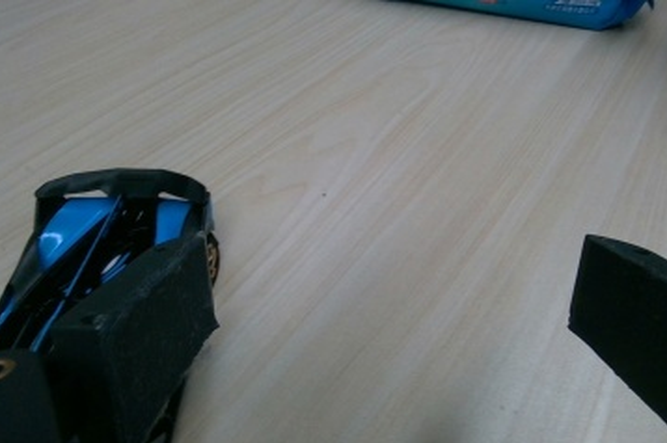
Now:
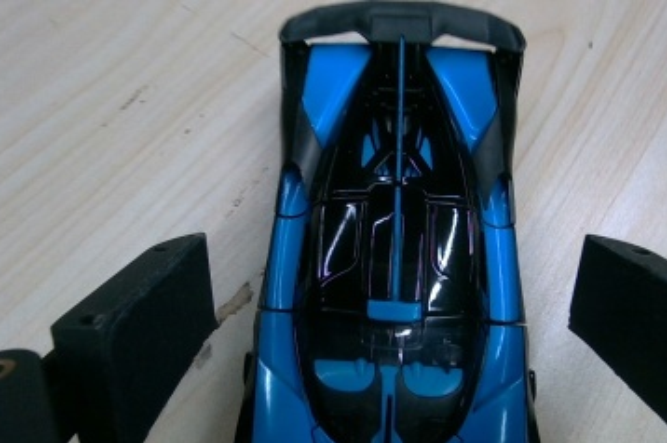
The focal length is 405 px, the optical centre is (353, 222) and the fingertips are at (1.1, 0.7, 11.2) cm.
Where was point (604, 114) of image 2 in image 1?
[320, 245]
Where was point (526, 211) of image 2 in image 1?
[235, 321]
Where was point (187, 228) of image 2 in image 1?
out of view
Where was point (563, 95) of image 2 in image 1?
[292, 231]
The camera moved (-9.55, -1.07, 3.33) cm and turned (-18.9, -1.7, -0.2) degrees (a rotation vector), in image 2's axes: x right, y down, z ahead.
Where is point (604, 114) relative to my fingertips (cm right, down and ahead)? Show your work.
Same point in image 1: (320, 245)
Lens distortion: small
Without the rotation = (320, 245) rotated by (18.9, 1.7, 0.2) degrees = (331, 109)
Disparity in x = 331 − 604 = -273 px
Pixels from centre = 331 − 353 = -22 px
Depth = (focal length × move right − pixels from centre × move ahead) ÷ disparity = (405 × (-9.55) − (-22) × 3.33) ÷ (-273) = (-3867.75 − (-73.26)) ÷ (-273) = -3794.49 ÷ (-273) = 13.9 cm
Right of the camera = (x − centre x) × depth ÷ focal length = (604 − 353) × 13.9 ÷ 405 = 8.6 cm
Down from the camera = (y − centre y) × depth ÷ focal length = (114 − 222) × 13.9 ÷ 405 = -3.7 cm
Offset = (right, down, depth) − fingertips = (8.6, -3.7, 13.9) − (1.1, 0.7, 11.2) = (7.5, -4.4, 2.7) cm
Would closing now pinch that exact spot? no
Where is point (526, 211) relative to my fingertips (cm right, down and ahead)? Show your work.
Same point in image 1: (235, 321)
Lens distortion: small
Without the rotation = (235, 321) rotated by (18.9, 1.7, 0.2) degrees = (251, 185)
Disparity in x = 251 − 526 = -275 px
Pixels from centre = 251 − 353 = -102 px
Depth = (focal length × move right − pixels from centre × move ahead) ÷ disparity = (405 × (-9.55) − (-102) × 3.33) ÷ (-275) = (-3867.75 − (-339.66)) ÷ (-275) = -3528.09 ÷ (-275) = 12.8 cm
Right of the camera = (x − centre x) × depth ÷ focal length = (526 − 353) × 12.8 ÷ 405 = 5.5 cm
Down from the camera = (y − centre y) × depth ÷ focal length = (211 − 222) × 12.8 ÷ 405 = -0.3 cm
Offset = (right, down, depth) − fingertips = (5.5, -0.3, 12.8) − (1.1, 0.7, 11.2) = (4.4, -1.0, 1.6) cm
Would closing now pinch that exact spot? no
